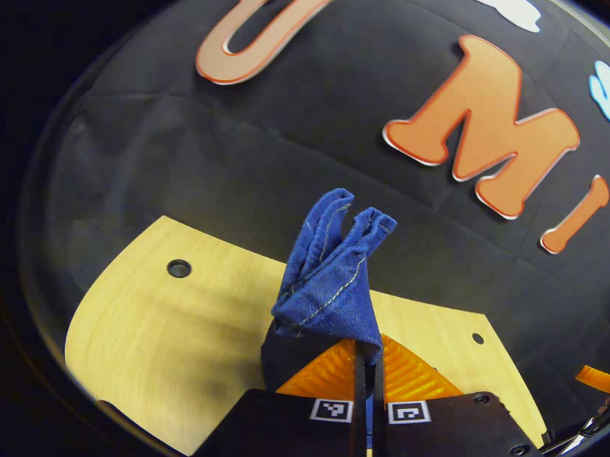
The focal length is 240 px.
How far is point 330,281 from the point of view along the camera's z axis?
0.118 metres

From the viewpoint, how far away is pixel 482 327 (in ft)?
1.933

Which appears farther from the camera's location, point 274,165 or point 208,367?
point 274,165

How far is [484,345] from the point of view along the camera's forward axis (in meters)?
0.508

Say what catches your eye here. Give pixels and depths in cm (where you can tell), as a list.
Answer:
- bunched cuffs (331, 276): 11.8 cm
- table (150, 335)

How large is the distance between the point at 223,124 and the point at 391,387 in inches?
19.08

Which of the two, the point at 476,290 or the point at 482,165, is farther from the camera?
the point at 476,290

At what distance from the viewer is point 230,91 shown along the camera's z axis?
35.2 cm

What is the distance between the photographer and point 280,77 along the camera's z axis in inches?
12.78

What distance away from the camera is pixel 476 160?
331mm

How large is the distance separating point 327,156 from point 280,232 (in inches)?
8.93

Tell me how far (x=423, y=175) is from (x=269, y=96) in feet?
1.063

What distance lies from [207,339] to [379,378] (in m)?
0.385

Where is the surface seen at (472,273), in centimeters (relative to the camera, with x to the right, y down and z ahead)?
(47.1, 15.0, 53.8)

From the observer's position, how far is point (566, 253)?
40.7 cm

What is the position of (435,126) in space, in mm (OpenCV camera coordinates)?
(205, -202, 319)

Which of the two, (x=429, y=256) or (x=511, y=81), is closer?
(x=511, y=81)

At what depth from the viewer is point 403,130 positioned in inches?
13.37
